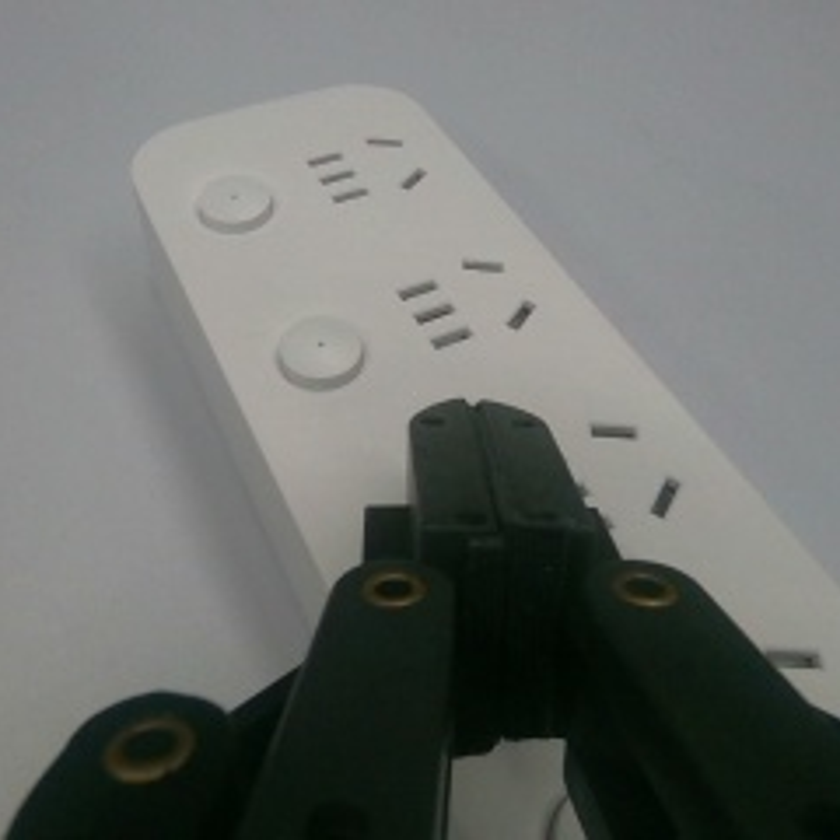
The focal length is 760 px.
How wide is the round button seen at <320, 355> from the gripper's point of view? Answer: 0.6 inches
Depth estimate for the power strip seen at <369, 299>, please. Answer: 5.4 inches
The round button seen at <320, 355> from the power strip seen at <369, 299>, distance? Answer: 0.7 inches
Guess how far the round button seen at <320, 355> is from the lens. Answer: 5.0 inches
